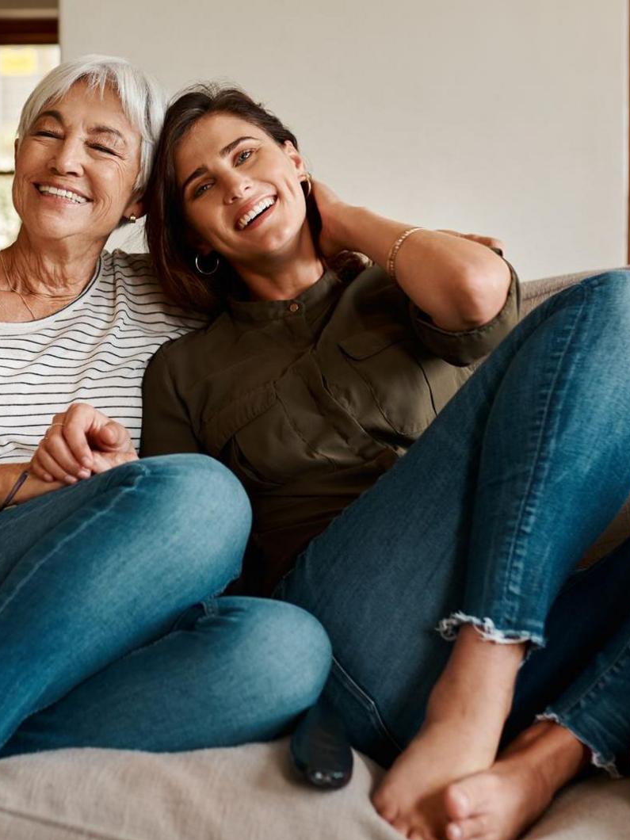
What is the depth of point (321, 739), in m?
1.038
